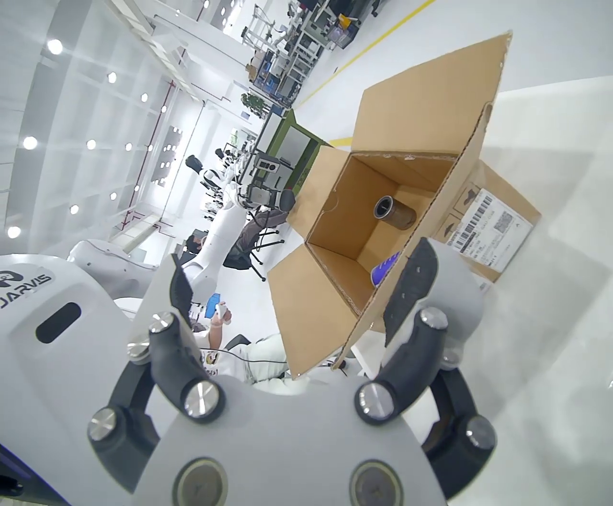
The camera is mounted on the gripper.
Q1. Any idea how far the point at (155, 205) is from the point at (154, 130)?
A: 2.01 m
B: 3.36 m
C: 0.72 m
D: 1.20 m
A1. A

Q2. What's the camera's distance to the point at (92, 170)?
A: 4.63 m
B: 7.01 m
C: 10.61 m
D: 3.06 m
A2. A

Q3. Would you say the point at (492, 418) or the point at (240, 126) is farther from the camera?
A: the point at (492, 418)
B: the point at (240, 126)
A3. B

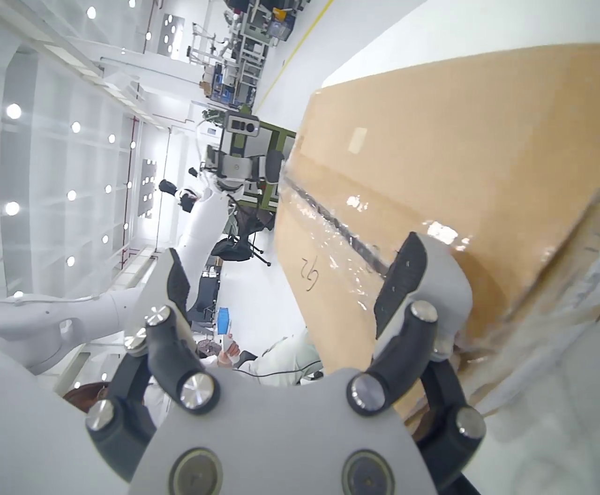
Q4. Any idea how far the point at (342, 234) is from the point at (153, 33)?
A: 5.21 m
B: 8.05 m
A4. B

Q5. What's the camera's distance to the point at (123, 391)?
A: 0.06 m
B: 0.14 m
A5. A

Q6. Would you say the point at (104, 164) or the point at (522, 126) is farther from the camera?
A: the point at (522, 126)
B: the point at (104, 164)
A6. B

